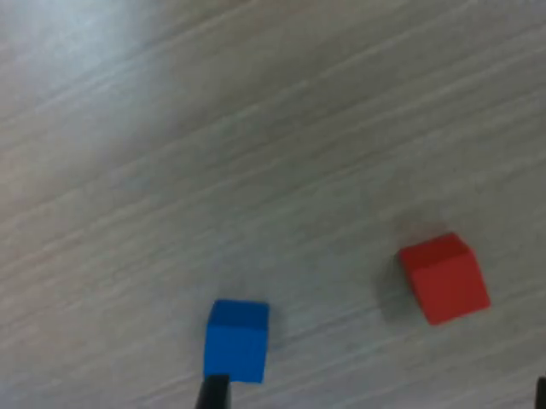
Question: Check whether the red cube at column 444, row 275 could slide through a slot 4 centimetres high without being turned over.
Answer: Yes.

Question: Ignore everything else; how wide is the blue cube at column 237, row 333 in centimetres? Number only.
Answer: 2.5

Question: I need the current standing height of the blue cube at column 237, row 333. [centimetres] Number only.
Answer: 2.7

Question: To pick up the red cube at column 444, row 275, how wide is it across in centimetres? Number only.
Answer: 2.6

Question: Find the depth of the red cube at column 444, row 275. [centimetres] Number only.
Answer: 20.6

